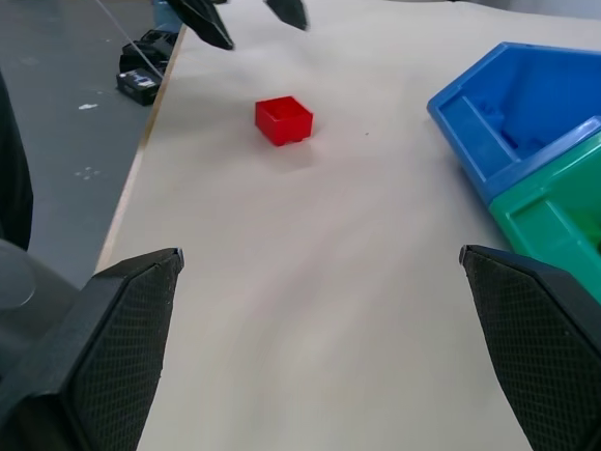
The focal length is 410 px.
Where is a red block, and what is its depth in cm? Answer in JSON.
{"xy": [284, 120], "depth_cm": 28.6}
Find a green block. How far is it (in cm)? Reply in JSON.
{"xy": [578, 201], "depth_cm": 21.2}
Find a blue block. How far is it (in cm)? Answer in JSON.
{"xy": [531, 102], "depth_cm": 30.0}
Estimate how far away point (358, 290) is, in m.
0.210
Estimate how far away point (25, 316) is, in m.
0.337
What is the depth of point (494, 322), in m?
0.086
